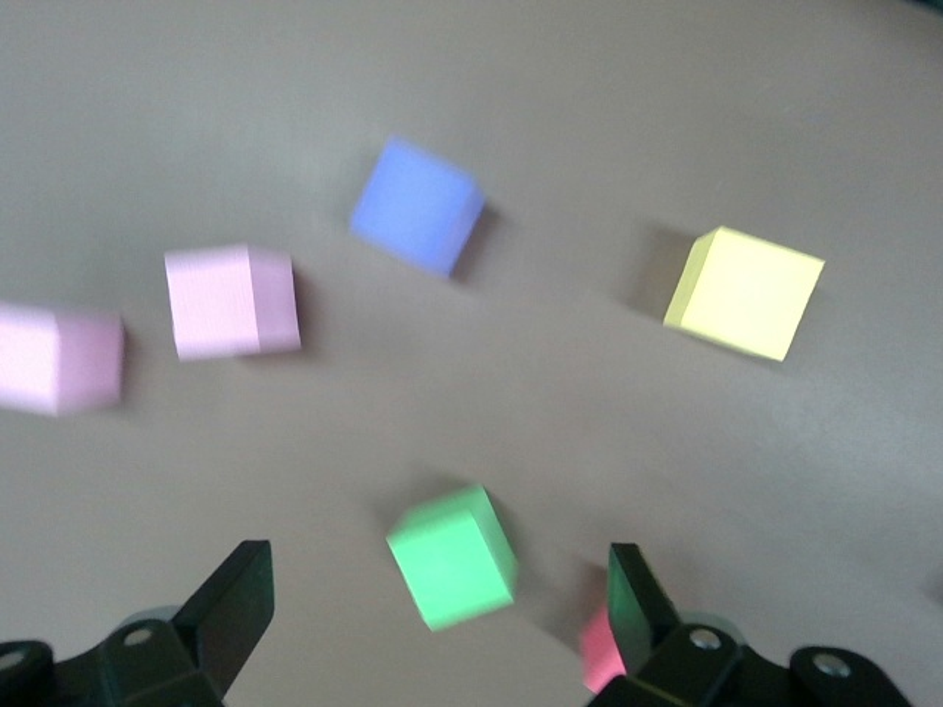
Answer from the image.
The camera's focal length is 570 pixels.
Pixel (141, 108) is 0 mm above the work surface.
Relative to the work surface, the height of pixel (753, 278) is 63 mm.
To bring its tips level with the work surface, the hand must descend 254 mm.
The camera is 410 mm above the work surface.
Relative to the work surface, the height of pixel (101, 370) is 19 mm.
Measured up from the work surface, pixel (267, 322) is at 47 mm.
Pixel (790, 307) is 62 mm above the work surface.
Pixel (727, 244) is 62 mm above the work surface.
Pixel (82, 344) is 38 mm above the work surface.
